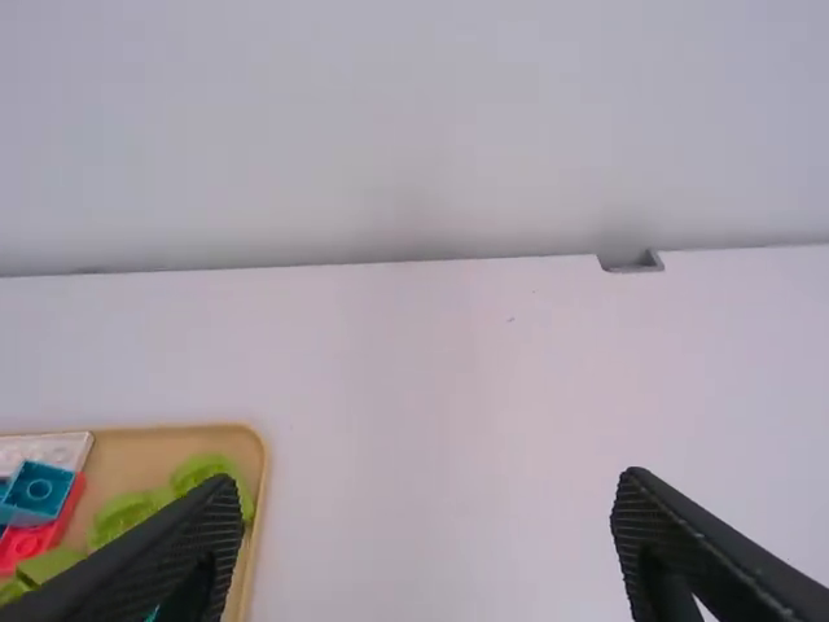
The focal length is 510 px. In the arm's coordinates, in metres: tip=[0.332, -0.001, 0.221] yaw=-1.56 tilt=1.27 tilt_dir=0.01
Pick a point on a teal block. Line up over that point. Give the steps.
Teal block: at (38, 487)
Going straight down, the gripper lands: below the image
Error right in the image ≈ -0.258 m
Error up in the image ≈ 0.117 m
Image right, in the arm's axes = (cos(yaw), sin(yaw)) = (cos(-1.56), sin(-1.56)) = (0.011, -1.000)
Image up, in the arm's axes = (-sin(yaw), cos(yaw)) = (1.000, 0.011)
Move = error right × image right + error up × image up = -0.258 × (0.011, -1.000) + 0.117 × (1.000, 0.011) = (0.114, 0.259) m
Goal = tip + move = (0.332, -0.001) + (0.114, 0.259) = (0.446, 0.258) m
Length of the move = √(0.114² + 0.259²) = 0.283 m
Lined up before moving (within 0.02 m)? 0.283 ≥ 0.02, so no
